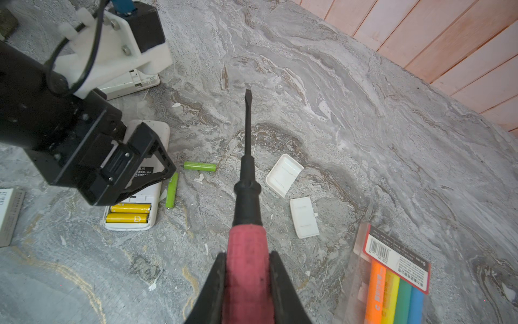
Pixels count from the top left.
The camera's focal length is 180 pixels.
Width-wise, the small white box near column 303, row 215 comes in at 33 mm.
